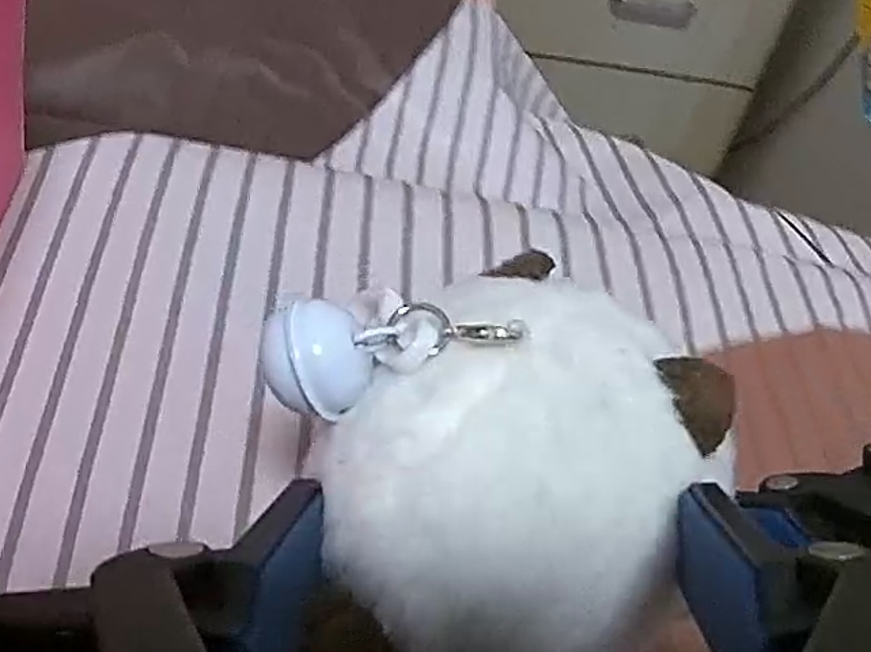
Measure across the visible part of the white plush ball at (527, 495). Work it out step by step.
Actual size: about 6.0 cm
Endpoints: (377, 371), (668, 611)
Size in pixels = sqrt((668 - 377)^2 + (611 - 371)^2) = 377 px
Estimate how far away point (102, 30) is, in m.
0.384
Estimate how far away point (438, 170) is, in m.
0.383
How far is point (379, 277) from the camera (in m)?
0.288
